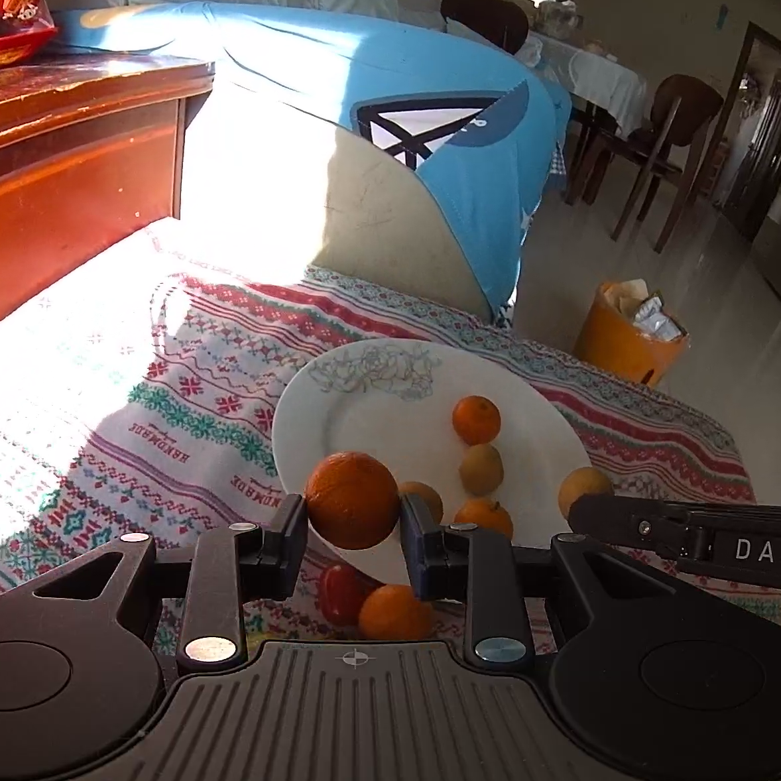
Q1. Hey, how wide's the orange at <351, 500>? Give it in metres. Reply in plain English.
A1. Side to side, the width of the orange at <351, 500> is about 0.026 metres.

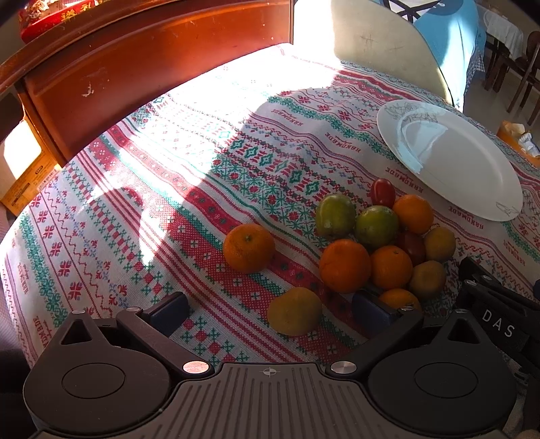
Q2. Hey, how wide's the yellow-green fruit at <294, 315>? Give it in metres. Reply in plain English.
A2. Side to side, the width of the yellow-green fruit at <294, 315> is about 0.031 metres.

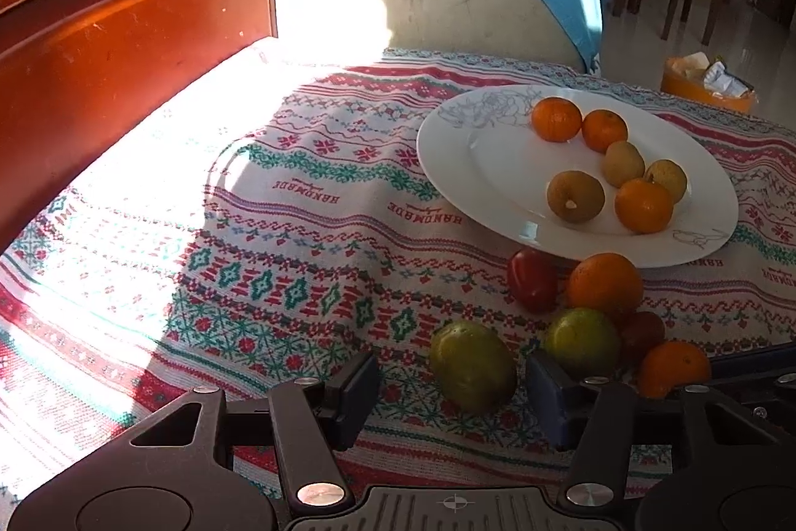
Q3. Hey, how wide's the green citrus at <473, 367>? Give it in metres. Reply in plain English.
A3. Side to side, the width of the green citrus at <473, 367> is about 0.028 metres.

